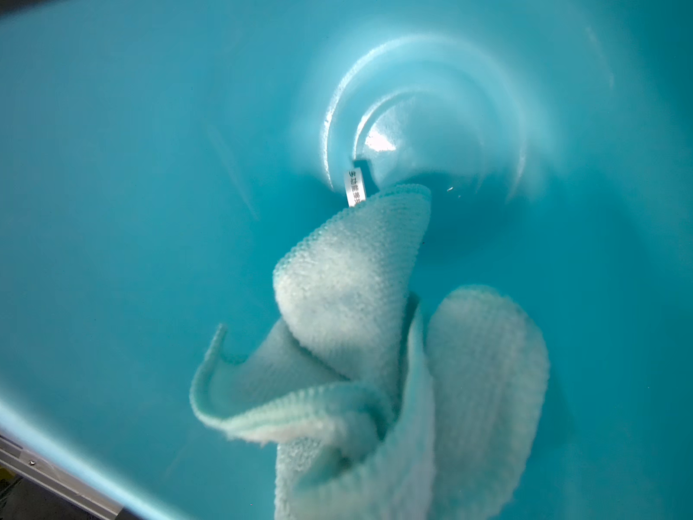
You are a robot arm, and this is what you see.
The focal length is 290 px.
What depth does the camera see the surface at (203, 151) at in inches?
3.8
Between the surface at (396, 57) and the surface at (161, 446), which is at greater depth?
surface at (396, 57)
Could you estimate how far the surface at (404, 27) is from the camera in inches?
4.1
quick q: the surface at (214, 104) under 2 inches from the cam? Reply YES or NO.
NO
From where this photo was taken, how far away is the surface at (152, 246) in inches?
3.6
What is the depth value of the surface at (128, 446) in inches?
3.3
